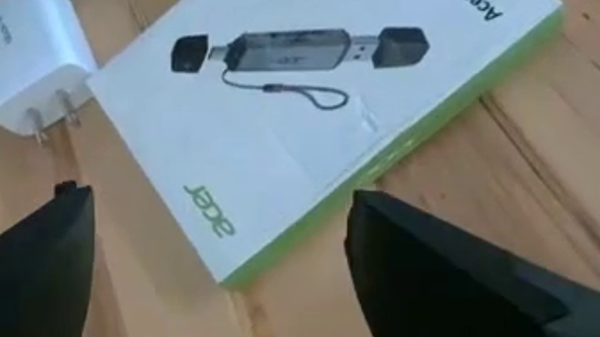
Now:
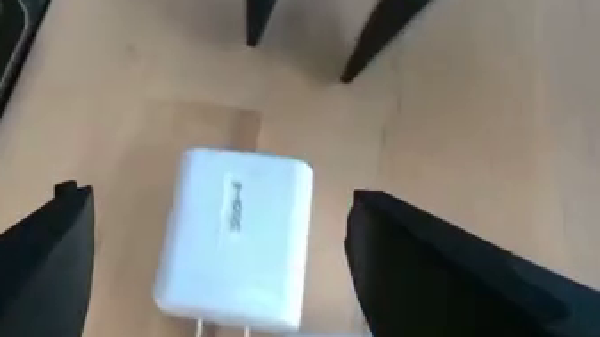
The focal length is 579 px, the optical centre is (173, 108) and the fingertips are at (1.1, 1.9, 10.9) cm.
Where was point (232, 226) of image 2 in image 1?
[7, 41]
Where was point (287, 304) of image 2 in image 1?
[63, 52]
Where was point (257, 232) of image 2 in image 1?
[23, 31]
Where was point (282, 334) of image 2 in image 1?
[82, 80]
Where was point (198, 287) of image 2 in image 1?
[7, 86]
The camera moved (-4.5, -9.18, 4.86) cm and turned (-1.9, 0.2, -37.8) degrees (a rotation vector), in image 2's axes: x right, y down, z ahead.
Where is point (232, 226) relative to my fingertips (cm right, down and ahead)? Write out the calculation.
Same point in image 1: (7, 41)
Lens distortion: small
Without the rotation = (7, 41) rotated by (1.9, -0.2, 37.8) degrees = (86, -66)
Shift in y = -66 - 226 = -292 px
Pixels from centre = -66 - 108 = -174 px
Depth = (focal length * move down - pixels from centre * move ahead) / shift = (579 * (-9.18) - (-174) * 4.86) / (-292) = (-5315.22 - (-845.64)) / (-292) = -4469.58 / (-292) = 15.3 cm
Right of the camera = (x - centre x) * depth / focal length = (232 - 173) * 15.3 / 579 = 1.6 cm
Down from the camera = (y - centre y) * depth / focal length = (226 - 108) * 15.3 / 579 = 3.1 cm
From the fingertips = (right, down, depth) - fingertips = (1.6, 3.1, 15.3) - (1.1, 1.9, 10.9) = (0.5, 1.2, 4.4) cm
Between the fingers? no
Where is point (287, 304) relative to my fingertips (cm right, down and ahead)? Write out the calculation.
Same point in image 1: (63, 52)
Lens distortion: small
Without the rotation = (63, 52) rotated by (1.9, -0.2, 37.8) degrees = (124, -23)
Shift in y = -23 - 304 = -327 px
Pixels from centre = -23 - 108 = -131 px
Depth = (focal length * move down - pixels from centre * move ahead) / shift = (579 * (-9.18) - (-131) * 4.86) / (-327) = (-5315.22 - (-636.66)) / (-327) = -4678.56 / (-327) = 14.3 cm
Right of the camera = (x - centre x) * depth / focal length = (287 - 173) * 14.3 / 579 = 2.8 cm
Down from the camera = (y - centre y) * depth / focal length = (304 - 108) * 14.3 / 579 = 4.8 cm
From the fingertips = (right, down, depth) - fingertips = (2.8, 4.8, 14.3) - (1.1, 1.9, 10.9) = (1.7, 2.9, 3.4) cm
Between the fingers? no
